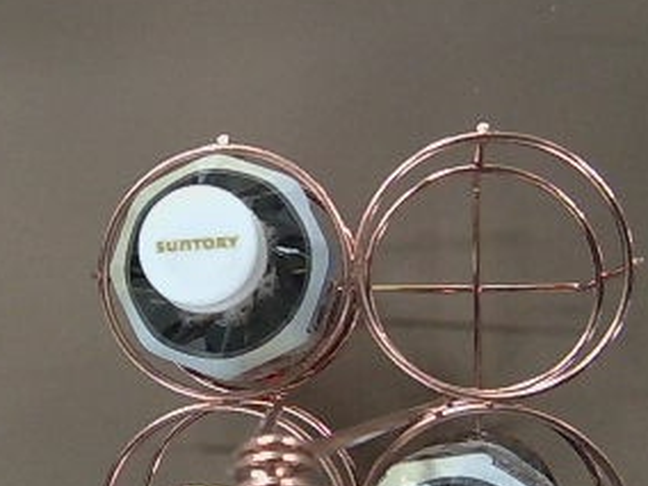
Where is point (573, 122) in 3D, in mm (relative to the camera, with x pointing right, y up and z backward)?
(108, 53, -486)

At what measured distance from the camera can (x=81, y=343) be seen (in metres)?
0.48

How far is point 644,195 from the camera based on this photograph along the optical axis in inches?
19.06

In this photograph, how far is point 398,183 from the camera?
486 millimetres

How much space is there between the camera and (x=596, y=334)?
18.89 inches

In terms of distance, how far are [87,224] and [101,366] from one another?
66mm

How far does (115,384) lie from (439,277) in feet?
0.51

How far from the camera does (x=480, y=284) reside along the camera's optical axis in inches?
19.00

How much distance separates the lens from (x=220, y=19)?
0.49 m

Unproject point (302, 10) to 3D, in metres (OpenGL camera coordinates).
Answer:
(-0.010, 0.106, -0.491)

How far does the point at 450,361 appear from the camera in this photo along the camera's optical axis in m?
0.48

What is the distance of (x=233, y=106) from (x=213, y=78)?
0.02 meters

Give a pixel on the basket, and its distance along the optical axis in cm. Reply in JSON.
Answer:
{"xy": [500, 286], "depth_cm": 48.1}

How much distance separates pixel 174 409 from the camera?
18.89 inches

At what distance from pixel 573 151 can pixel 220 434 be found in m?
0.20
